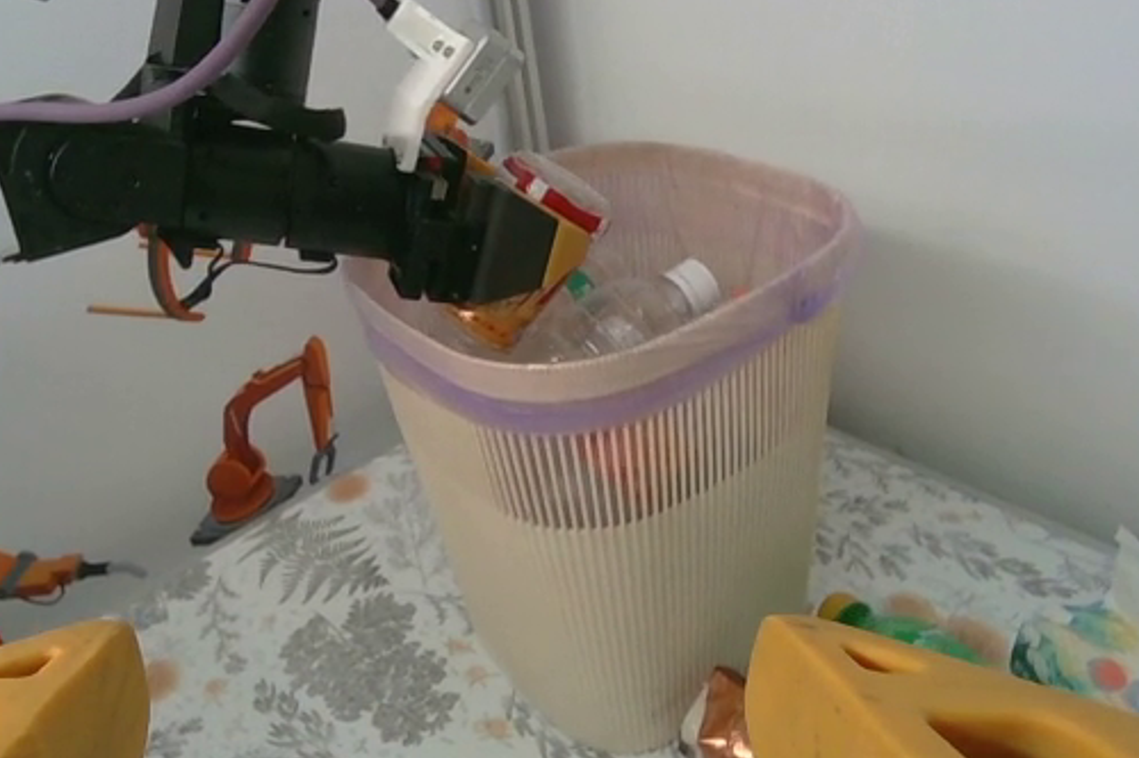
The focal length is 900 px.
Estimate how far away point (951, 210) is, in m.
0.647
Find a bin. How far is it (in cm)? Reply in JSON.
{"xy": [625, 499], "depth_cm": 43.5}
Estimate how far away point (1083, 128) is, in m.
0.554
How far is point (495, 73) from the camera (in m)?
0.421
